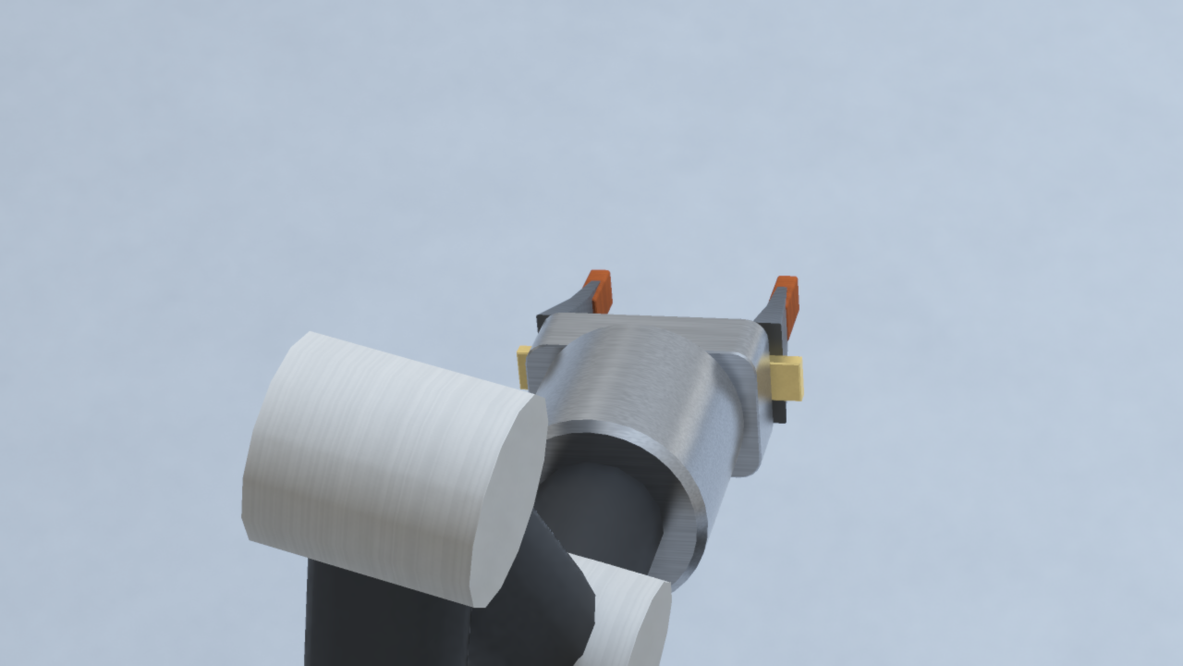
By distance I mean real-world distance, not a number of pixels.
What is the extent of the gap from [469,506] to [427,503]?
0.01 metres

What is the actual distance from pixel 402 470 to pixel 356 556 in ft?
0.09

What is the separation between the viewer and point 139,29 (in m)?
1.71

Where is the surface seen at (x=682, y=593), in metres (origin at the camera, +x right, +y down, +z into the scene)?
(0.045, 0.129, 1.429)

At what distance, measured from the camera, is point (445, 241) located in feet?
5.22

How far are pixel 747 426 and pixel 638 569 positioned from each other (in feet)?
0.35

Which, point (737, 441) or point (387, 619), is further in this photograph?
point (737, 441)

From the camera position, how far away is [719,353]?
0.97 metres

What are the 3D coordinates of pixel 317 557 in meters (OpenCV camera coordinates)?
(-0.069, 0.057, 0.729)

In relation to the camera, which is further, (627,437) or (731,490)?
(731,490)

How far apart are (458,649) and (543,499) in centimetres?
15.0

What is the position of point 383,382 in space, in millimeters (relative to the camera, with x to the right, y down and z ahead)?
(-52, 12, 719)

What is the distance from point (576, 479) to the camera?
2.980ft

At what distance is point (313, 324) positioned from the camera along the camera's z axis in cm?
154.8

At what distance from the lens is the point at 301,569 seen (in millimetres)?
1434

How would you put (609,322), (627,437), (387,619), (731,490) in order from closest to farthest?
(387,619) < (627,437) < (609,322) < (731,490)

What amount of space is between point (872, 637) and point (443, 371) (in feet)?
2.37

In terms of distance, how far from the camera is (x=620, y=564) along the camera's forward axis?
88.1 cm

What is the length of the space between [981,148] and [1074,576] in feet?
1.02

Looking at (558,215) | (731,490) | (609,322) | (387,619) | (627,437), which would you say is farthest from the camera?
(558,215)

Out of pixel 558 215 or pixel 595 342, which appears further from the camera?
pixel 558 215

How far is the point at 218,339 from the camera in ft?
5.05

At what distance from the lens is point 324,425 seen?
71.3 cm
